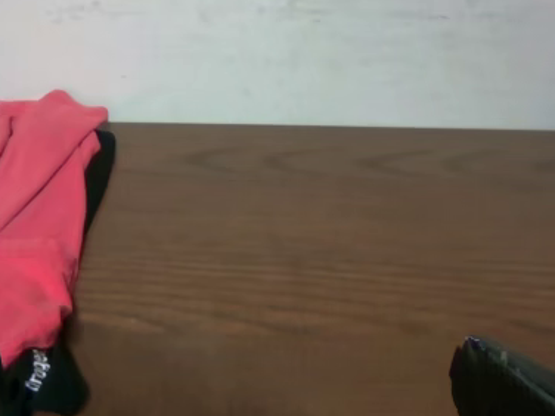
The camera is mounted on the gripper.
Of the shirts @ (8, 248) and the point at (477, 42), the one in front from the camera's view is the shirts @ (8, 248).
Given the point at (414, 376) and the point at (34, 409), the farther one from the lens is the point at (414, 376).
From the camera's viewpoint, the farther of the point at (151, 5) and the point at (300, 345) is the point at (151, 5).
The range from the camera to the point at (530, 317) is 36.2 centimetres.
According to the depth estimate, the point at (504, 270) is 40.5 centimetres from the camera.
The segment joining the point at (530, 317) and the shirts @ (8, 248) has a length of 38.1 centimetres.
